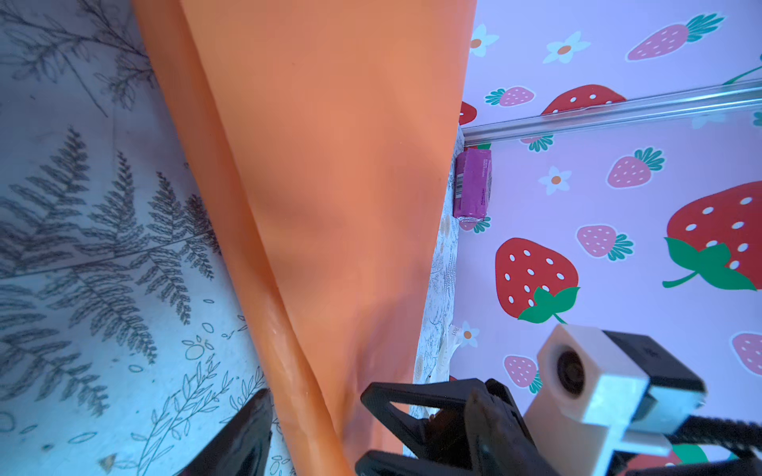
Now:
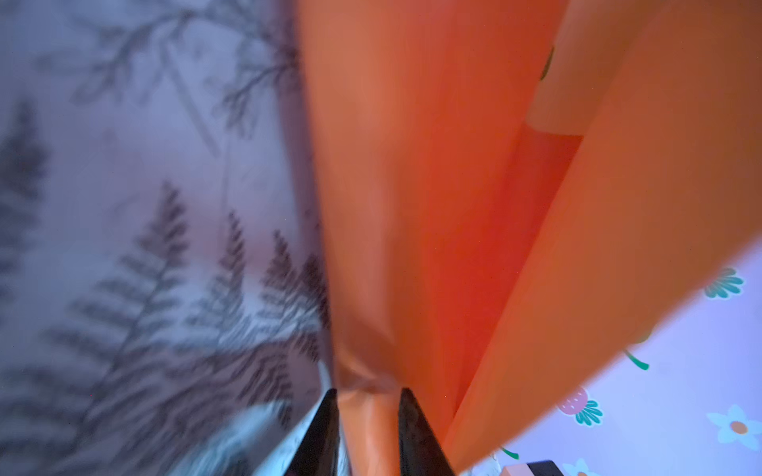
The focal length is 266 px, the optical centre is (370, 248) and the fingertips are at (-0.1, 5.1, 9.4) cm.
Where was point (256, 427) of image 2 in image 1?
[157, 312]
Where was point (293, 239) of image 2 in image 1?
[175, 181]
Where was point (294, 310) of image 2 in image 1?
[183, 231]
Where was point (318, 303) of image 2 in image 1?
[206, 232]
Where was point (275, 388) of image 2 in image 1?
[171, 286]
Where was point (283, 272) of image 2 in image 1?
[168, 201]
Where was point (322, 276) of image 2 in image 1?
[207, 213]
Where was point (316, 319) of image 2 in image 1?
[205, 243]
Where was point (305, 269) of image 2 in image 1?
[189, 204]
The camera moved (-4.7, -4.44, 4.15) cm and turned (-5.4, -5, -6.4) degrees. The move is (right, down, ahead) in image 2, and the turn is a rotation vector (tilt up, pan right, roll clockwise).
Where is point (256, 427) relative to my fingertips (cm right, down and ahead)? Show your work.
In image 1: (157, 312)
Lens distortion: small
Without the rotation = (157, 312) rotated by (5.4, 5, 6.4) degrees = (191, 262)
Shift in y = 262 - 427 = -165 px
Pixels from centre = 262 - 248 = 14 px
Depth = (focal length · move down - pixels from centre · move ahead) / shift = (266 · (-4.44) - 14 · 4.15) / (-165) = (-1181.04 - 58.1) / (-165) = -1239.14 / (-165) = 7.5 cm
Right of the camera ≈ -3.2 cm
Down from the camera ≈ 4.7 cm
From the fingertips = (right, down, depth) - fingertips = (-3.2, 4.7, 7.5) - (-0.1, 5.1, 9.4) = (-3.1, -0.4, -1.9) cm
Is that point where the fingertips would close? maybe
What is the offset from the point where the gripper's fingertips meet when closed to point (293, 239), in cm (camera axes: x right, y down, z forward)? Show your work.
In image 1: (175, 181)
Lens distortion: small
Without the rotation = (175, 181) rotated by (5.4, 5, 6.4) degrees = (213, 139)
Shift in y = 139 - 239 = -100 px
Pixels from centre = 139 - 248 = -109 px
Depth = (focal length · move down - pixels from centre · move ahead) / shift = (266 · (-4.44) - (-109) · 4.15) / (-100) = (-1181.04 - (-452.35)) / (-100) = -728.69 / (-100) = 7.3 cm
Right of the camera = (x - centre x) · depth / focal length = (293 - 370) · 7.3 / 266 = -2.1 cm
Down from the camera = (y - centre y) · depth / focal length = (239 - 248) · 7.3 / 266 = -0.2 cm
From the fingertips = (right, down, depth) - fingertips = (-2.1, -0.2, 7.3) - (-0.1, 5.1, 9.4) = (-2.0, -5.3, -2.1) cm
Is that point where the fingertips would close? no
